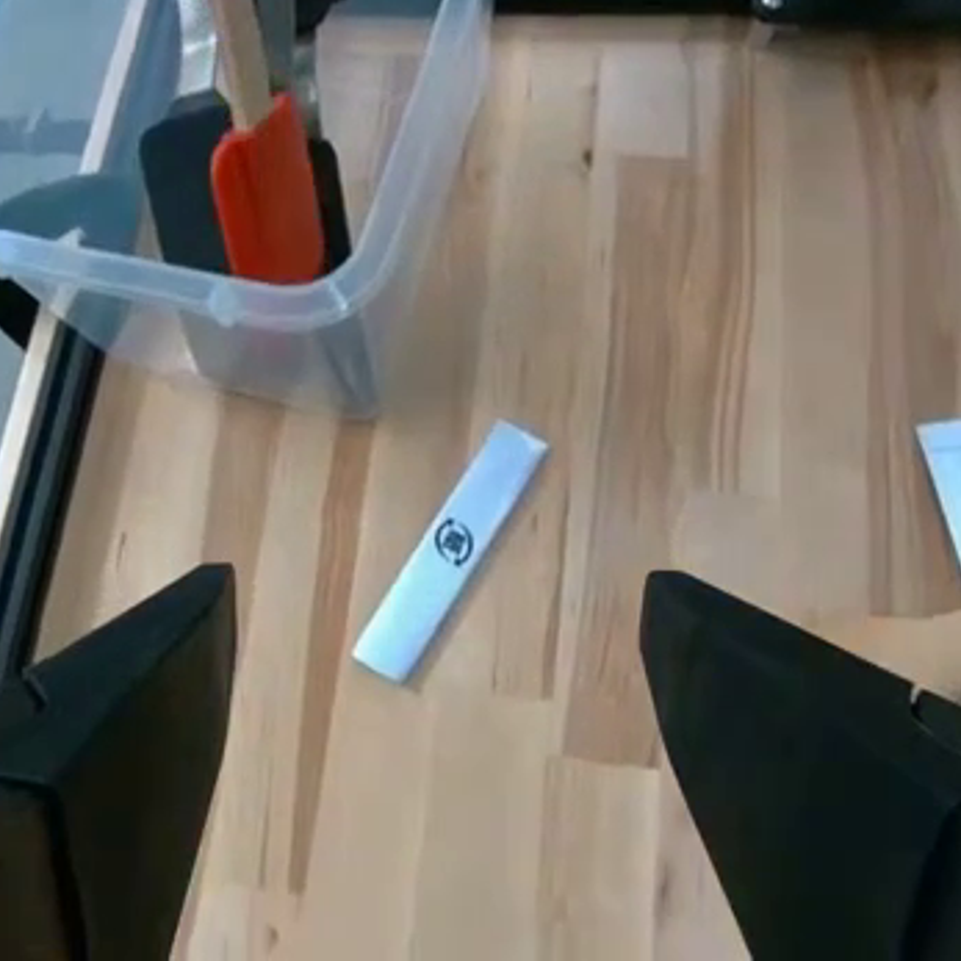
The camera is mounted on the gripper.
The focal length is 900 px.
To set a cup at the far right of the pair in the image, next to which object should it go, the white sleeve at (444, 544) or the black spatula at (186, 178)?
the white sleeve
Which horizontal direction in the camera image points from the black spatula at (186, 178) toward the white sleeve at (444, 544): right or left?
right
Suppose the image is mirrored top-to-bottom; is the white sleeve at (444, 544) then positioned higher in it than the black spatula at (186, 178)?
yes
